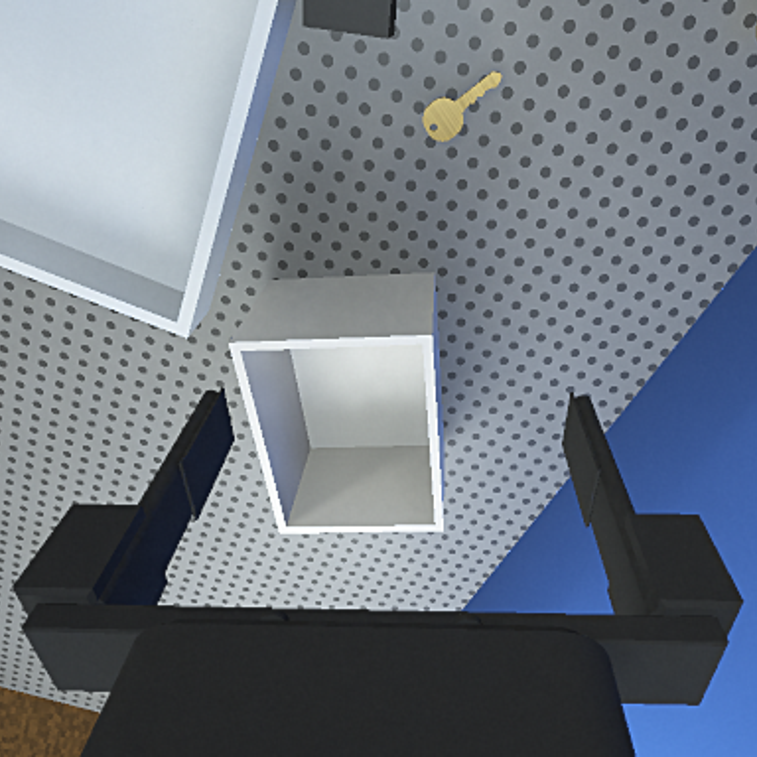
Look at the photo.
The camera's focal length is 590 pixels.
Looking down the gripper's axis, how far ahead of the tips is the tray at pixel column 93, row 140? 19.8 centimeters
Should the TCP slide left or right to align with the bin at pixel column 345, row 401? left
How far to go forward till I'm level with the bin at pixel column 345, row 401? 19.6 centimeters
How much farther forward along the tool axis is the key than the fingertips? 19.4 centimeters
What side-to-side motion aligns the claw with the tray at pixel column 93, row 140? left 17.9 centimeters
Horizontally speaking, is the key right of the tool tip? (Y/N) Y
